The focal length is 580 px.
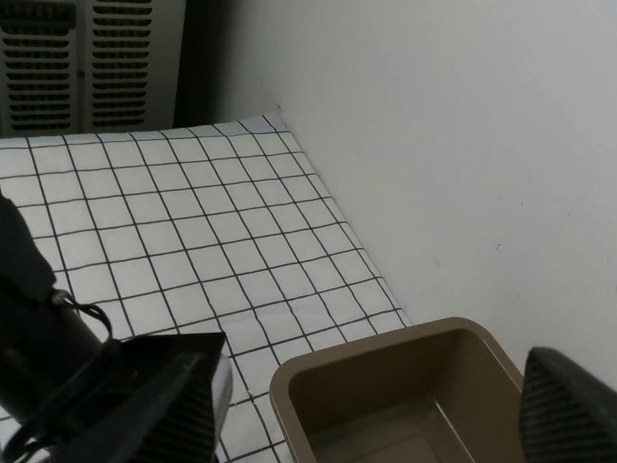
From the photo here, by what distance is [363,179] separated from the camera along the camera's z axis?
2.369ft

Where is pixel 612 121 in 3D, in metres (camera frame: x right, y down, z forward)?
(0.222, -0.081, 0.416)

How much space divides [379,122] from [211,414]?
59.2cm

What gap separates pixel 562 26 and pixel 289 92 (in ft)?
1.573

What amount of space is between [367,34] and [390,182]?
0.565ft

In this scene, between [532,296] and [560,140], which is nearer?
[560,140]

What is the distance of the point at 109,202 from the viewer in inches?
26.93

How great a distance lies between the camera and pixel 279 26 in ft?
2.836

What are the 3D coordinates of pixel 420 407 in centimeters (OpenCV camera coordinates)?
(11.4, 17.9, 58.3)

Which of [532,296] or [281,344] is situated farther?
[281,344]

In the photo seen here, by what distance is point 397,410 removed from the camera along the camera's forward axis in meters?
0.573

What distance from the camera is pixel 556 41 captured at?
17.66 inches

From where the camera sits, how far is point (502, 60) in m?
0.500

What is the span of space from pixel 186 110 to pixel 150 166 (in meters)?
0.530

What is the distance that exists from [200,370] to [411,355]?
1.492 ft

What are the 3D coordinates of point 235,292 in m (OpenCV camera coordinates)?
(-0.079, 0.067, 0.636)

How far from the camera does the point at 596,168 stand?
1.422 feet

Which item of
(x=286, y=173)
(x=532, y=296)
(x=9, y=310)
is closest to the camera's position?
(x=9, y=310)

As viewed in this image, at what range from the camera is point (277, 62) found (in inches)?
34.81

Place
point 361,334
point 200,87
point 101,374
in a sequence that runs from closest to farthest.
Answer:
point 101,374, point 361,334, point 200,87

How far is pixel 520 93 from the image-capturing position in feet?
1.595

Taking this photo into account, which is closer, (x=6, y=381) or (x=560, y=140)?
(x=6, y=381)

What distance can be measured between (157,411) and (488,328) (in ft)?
1.696
